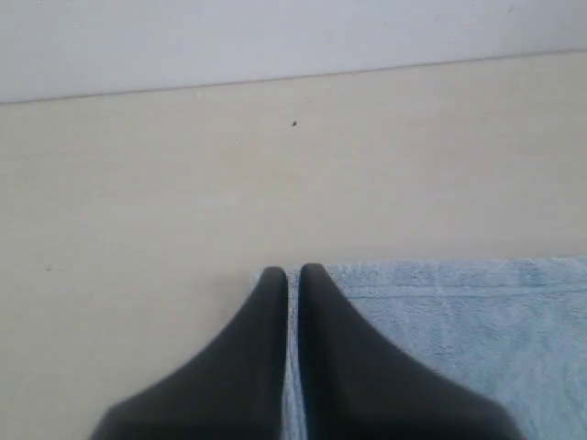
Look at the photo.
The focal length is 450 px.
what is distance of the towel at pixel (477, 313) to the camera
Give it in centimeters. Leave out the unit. 30.0
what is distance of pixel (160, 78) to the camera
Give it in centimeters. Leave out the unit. 38.4
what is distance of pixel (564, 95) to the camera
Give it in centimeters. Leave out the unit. 38.0
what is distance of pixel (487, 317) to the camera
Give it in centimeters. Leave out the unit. 29.8
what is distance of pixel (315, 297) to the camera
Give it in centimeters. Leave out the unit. 9.6
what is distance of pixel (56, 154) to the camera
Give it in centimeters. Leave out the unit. 40.0
